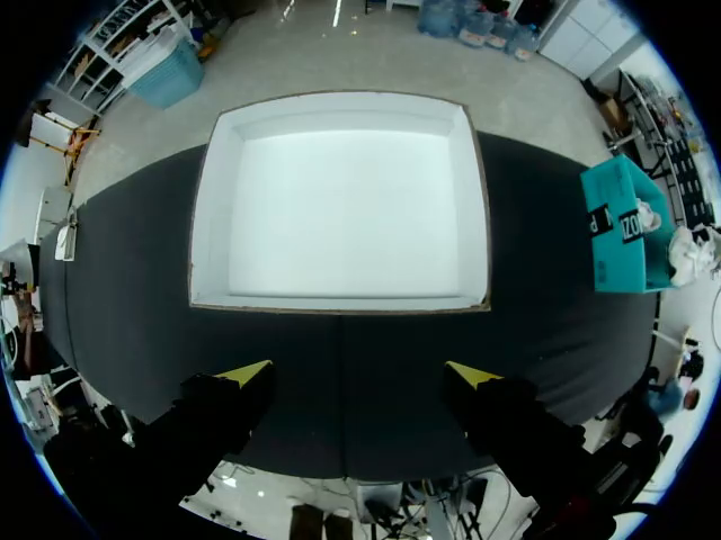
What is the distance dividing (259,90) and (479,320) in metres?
0.66

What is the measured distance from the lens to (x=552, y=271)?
1.142 feet

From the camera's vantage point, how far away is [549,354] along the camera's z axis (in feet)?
1.14

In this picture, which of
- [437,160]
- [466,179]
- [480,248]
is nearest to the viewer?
[480,248]

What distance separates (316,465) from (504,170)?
66.6 cm

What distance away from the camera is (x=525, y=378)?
34.6cm

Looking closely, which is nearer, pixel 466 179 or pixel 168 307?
pixel 466 179

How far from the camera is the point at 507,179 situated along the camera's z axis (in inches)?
13.82

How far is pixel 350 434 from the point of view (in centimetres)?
34.9

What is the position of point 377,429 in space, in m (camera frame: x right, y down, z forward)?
(0.029, 0.264, 0.349)

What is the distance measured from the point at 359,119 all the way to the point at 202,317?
0.43 meters

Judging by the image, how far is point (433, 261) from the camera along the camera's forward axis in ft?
1.14

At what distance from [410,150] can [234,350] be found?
448mm

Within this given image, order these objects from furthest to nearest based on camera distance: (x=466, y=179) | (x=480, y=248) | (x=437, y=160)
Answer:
1. (x=437, y=160)
2. (x=466, y=179)
3. (x=480, y=248)

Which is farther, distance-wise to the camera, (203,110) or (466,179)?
(203,110)

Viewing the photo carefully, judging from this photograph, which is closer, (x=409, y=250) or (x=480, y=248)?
(x=480, y=248)

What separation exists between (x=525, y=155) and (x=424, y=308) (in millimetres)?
397

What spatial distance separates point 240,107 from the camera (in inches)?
10.02

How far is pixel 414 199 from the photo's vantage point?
1.144 feet

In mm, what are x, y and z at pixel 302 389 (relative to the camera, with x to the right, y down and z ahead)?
(-96, 186, 350)

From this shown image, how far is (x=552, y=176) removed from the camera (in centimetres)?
35.0

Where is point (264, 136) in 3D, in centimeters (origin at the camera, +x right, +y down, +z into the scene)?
(-17.3, -24.9, 34.6)

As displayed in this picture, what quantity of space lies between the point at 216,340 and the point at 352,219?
31.0cm
